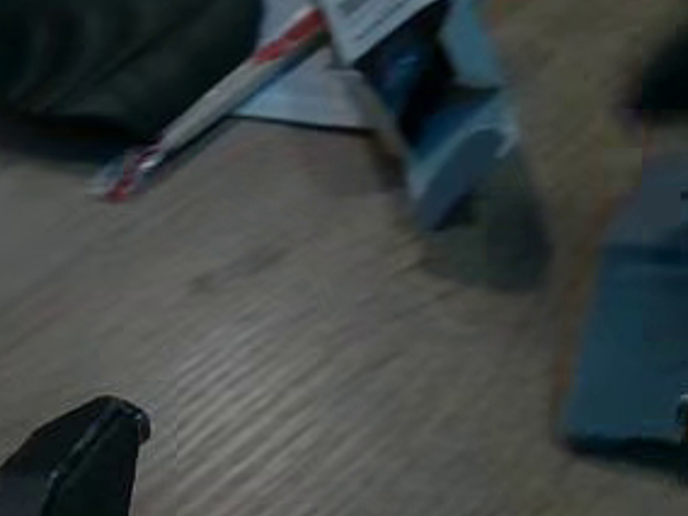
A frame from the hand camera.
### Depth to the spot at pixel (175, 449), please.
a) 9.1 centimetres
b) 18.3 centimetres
b

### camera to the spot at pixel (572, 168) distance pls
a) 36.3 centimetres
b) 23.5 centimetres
b

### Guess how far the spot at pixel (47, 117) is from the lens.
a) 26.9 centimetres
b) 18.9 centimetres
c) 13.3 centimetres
a

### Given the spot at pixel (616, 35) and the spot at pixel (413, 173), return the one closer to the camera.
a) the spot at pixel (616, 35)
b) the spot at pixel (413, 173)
b

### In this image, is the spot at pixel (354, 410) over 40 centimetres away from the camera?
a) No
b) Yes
a

